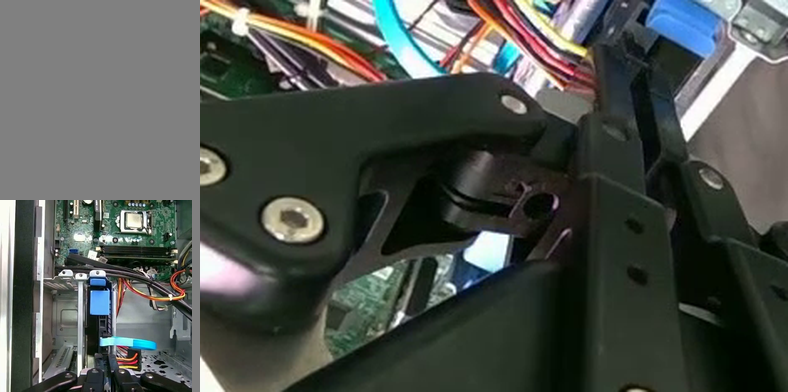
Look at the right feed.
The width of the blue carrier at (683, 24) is 1.1 cm.
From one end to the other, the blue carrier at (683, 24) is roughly 1.8 cm.
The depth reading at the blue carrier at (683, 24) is 15.1 cm.
